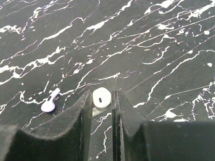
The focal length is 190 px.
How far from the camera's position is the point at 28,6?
0.384m

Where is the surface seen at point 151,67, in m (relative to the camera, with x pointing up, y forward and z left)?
(0.016, 0.226, -0.053)

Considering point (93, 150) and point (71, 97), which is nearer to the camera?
point (93, 150)

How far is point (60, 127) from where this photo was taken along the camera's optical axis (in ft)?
0.251

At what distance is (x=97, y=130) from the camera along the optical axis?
20.4 cm

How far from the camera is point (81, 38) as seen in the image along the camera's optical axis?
287mm

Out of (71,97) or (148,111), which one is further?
(71,97)

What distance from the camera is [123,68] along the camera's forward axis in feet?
0.776

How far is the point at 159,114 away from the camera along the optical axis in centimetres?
19.4

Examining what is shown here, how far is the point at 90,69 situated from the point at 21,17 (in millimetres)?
215

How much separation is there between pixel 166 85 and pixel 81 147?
0.435 ft

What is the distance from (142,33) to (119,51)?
43mm

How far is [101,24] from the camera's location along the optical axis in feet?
0.954

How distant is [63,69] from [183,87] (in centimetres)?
15.7

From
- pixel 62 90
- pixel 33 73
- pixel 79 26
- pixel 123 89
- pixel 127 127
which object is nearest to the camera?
pixel 127 127

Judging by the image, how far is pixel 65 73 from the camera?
0.847 ft

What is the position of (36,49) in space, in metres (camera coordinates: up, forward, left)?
(0.051, 0.304, 0.113)

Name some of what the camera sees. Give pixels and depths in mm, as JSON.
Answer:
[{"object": "tabletop", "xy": [175, 27], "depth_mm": 247}]
